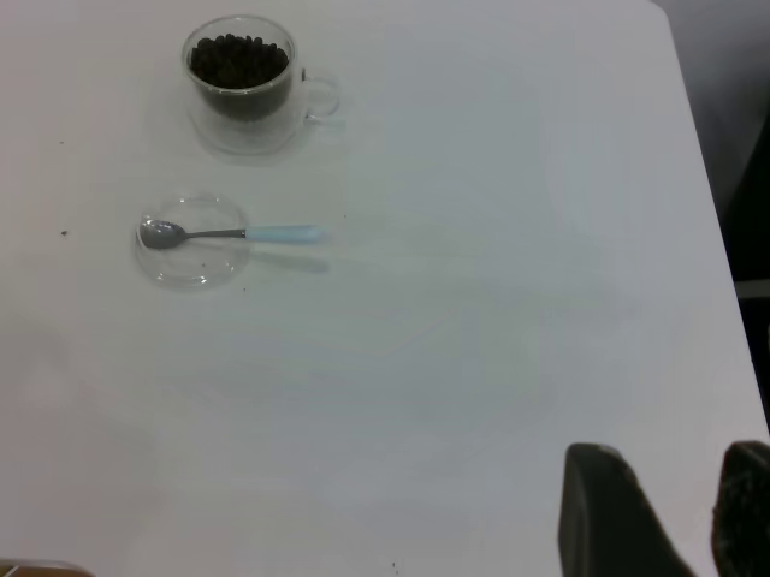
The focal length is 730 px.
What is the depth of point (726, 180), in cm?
104.3
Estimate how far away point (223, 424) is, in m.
0.487
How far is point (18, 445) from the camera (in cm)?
47.5
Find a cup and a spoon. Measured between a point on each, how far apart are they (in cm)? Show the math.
Cup: at (242, 120), depth ~ 58.5 cm
Spoon: at (159, 235), depth ~ 55.6 cm
Offset across the image ~ 11.0 cm
Depth offset = 58.5 - 55.6 = 2.9 cm
Distance = sqrt(offset across the image**2 + depth offset**2) = sqrt(11.0**2 + 2.9**2) = 11.4 cm
